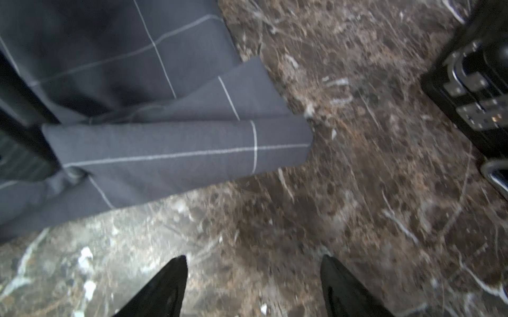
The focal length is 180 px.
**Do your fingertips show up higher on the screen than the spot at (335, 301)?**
Yes

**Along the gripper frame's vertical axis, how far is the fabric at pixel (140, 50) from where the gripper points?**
10.0 centimetres up

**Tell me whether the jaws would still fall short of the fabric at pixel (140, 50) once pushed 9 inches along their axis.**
No

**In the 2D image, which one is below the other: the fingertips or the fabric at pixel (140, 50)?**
The fingertips

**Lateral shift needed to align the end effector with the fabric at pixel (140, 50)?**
9.2 centimetres left

